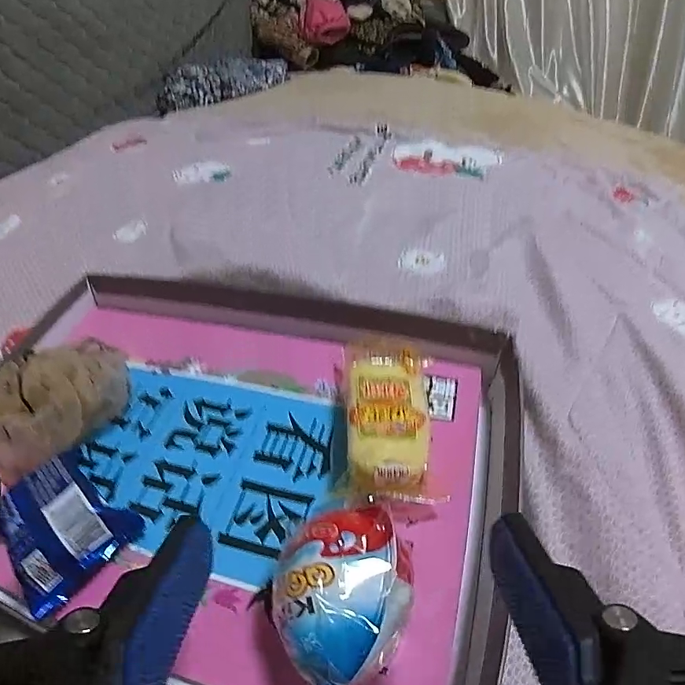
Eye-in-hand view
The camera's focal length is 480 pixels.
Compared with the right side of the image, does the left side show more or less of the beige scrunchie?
more
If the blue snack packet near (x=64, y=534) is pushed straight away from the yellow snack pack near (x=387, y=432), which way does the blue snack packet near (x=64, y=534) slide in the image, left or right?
left
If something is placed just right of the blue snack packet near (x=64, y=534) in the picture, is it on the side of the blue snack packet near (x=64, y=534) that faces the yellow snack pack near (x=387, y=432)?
yes
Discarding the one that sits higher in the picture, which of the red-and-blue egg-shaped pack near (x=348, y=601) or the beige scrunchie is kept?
the red-and-blue egg-shaped pack
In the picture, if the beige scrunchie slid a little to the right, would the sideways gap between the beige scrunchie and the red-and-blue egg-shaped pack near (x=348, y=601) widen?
no
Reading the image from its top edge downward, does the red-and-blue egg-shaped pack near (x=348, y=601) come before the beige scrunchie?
no
